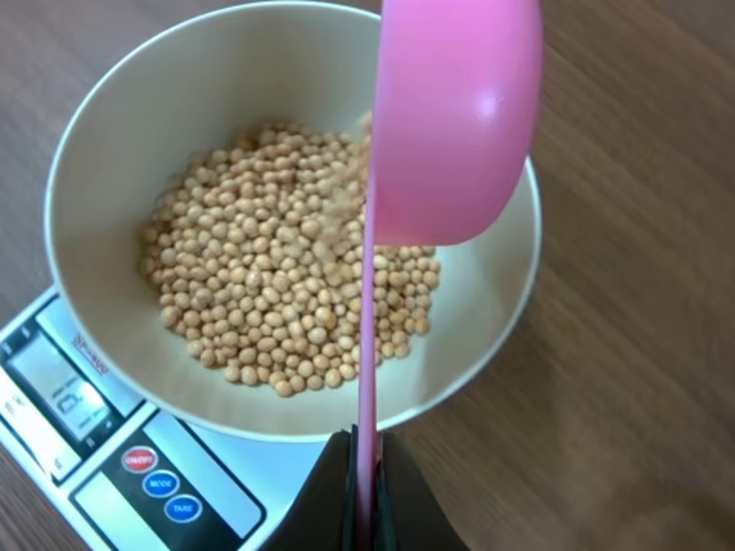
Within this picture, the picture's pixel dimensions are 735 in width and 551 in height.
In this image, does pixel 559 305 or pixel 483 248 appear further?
pixel 559 305

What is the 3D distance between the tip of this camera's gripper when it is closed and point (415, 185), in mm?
59

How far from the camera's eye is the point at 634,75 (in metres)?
0.343

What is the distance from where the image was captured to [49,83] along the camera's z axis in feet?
0.956

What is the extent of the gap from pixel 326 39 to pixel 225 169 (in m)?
0.071

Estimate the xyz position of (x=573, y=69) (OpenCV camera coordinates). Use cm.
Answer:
(14.1, -14.1, 33.9)

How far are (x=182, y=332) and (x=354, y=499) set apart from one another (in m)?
0.151

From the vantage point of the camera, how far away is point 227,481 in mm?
212

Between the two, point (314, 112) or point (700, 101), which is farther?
point (700, 101)

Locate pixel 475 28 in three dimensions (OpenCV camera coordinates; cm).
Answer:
(2.2, -5.0, 9.9)

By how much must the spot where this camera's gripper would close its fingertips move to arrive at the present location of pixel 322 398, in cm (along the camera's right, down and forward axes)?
(-1.8, 1.4, 10.3)

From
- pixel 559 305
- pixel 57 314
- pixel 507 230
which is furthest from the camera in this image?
pixel 559 305

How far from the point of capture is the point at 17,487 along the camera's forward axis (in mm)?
221

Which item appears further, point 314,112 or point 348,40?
point 314,112

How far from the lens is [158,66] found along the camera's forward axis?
19.0 cm

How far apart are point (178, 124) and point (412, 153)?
0.143 m

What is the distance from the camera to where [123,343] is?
0.163 meters

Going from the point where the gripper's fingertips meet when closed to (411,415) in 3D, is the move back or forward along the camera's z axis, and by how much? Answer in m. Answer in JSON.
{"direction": "forward", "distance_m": 0.056}

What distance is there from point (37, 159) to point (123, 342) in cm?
17.4

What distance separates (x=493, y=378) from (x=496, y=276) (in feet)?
0.296

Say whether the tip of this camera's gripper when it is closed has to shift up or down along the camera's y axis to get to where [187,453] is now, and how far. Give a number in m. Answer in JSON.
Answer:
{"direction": "down", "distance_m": 0.043}

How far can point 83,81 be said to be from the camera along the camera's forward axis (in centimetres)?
29.4

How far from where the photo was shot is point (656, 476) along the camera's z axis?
0.253 meters

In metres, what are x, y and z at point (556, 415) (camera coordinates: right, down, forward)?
(0.099, 0.073, 0.258)

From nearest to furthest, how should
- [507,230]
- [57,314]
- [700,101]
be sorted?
[507,230] < [57,314] < [700,101]

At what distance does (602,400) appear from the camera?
0.864ft

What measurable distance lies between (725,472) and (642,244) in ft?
0.428
